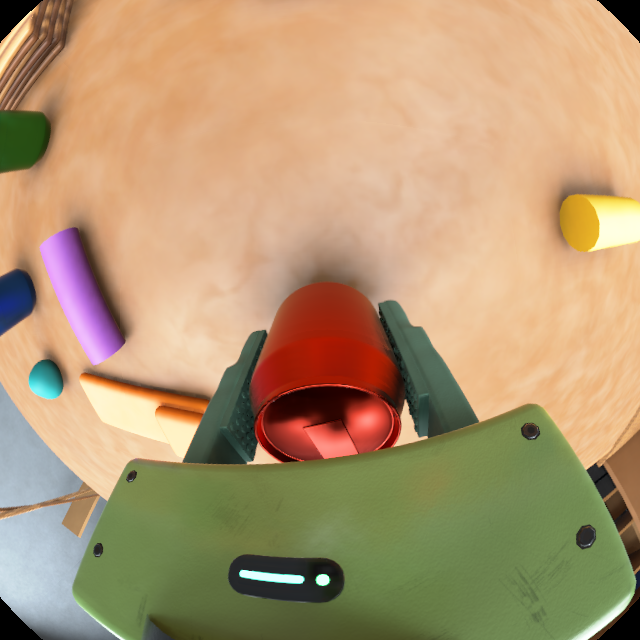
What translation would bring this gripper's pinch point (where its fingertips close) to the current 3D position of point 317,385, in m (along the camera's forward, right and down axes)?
(-0.076, -0.004, 0.014)

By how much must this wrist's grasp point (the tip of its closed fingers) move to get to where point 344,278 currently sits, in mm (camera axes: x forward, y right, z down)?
(13, 12, -30)

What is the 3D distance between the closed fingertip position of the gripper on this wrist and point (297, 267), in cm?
4.2

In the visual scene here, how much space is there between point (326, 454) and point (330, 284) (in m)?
0.080

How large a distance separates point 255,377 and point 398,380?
0.165ft

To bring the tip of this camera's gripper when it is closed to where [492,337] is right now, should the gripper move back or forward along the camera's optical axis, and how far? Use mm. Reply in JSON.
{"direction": "forward", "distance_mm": 31}

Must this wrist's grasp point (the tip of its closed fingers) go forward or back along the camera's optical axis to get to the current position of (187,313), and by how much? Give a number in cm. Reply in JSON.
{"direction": "forward", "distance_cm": 2.7}

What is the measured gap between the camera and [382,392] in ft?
0.245

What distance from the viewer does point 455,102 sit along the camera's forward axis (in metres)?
0.102

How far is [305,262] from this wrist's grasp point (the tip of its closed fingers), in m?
0.042

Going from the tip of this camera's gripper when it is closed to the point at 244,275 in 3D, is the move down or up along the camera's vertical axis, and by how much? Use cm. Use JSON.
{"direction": "up", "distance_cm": 3.3}

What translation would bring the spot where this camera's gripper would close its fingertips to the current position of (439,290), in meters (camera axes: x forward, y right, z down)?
(0.015, 0.079, -0.024)

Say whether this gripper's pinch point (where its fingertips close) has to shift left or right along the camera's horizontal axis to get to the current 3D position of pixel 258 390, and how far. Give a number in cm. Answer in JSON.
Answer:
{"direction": "left", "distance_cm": 2.4}

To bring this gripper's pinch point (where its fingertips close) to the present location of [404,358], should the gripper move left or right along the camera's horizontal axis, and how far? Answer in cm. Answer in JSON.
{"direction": "right", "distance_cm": 2.7}

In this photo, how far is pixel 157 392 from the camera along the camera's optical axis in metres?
0.203

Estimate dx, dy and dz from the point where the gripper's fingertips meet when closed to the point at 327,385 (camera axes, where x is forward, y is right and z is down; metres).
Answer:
(-0.076, -0.001, 0.014)

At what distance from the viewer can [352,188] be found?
134mm

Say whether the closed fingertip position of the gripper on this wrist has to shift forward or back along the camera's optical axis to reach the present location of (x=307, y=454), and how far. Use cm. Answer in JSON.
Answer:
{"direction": "back", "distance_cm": 5.5}

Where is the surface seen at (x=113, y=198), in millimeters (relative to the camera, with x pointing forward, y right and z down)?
(131, -154, -91)

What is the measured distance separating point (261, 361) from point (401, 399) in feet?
0.170
